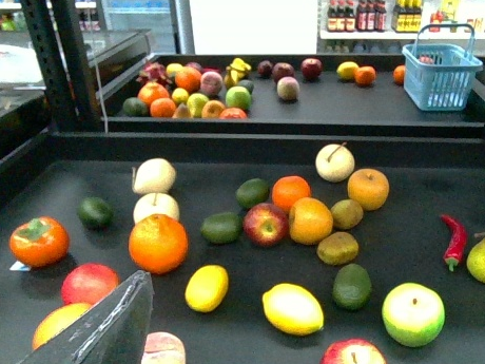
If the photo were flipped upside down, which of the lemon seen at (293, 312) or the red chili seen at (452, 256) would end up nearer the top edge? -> the lemon
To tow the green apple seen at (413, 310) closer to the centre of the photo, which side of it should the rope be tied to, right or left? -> left
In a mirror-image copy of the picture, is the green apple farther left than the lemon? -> yes
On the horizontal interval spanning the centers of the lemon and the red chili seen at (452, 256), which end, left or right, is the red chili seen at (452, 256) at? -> right
